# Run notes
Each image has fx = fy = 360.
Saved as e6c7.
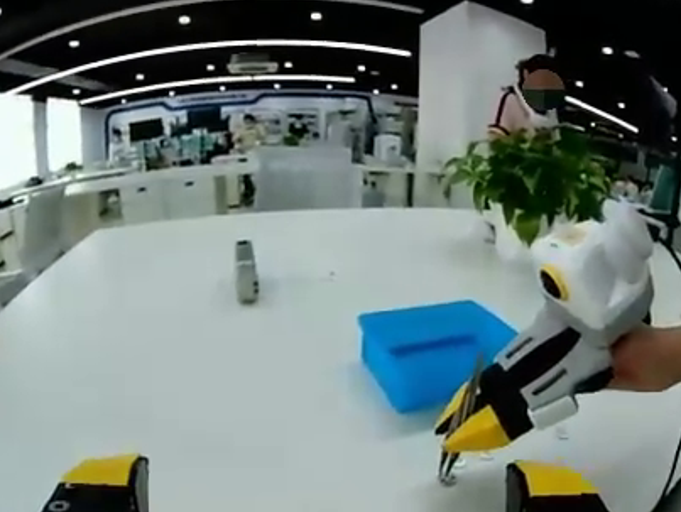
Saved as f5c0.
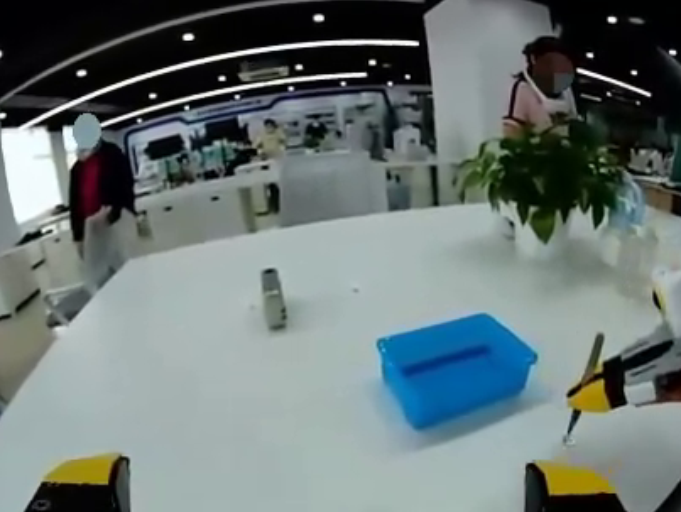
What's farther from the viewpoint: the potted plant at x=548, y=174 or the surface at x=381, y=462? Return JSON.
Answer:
{"estimate": "potted plant at x=548, y=174"}
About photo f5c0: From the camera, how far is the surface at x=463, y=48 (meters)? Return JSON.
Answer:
{"estimate_m": 2.9}
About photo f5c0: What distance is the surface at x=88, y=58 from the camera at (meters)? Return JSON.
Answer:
{"estimate_m": 3.0}
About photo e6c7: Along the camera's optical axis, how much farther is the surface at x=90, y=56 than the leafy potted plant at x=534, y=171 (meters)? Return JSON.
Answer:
{"estimate_m": 2.9}
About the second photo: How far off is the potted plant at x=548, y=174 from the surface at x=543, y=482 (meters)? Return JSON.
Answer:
{"estimate_m": 0.7}
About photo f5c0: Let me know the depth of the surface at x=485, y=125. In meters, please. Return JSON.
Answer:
{"estimate_m": 2.9}
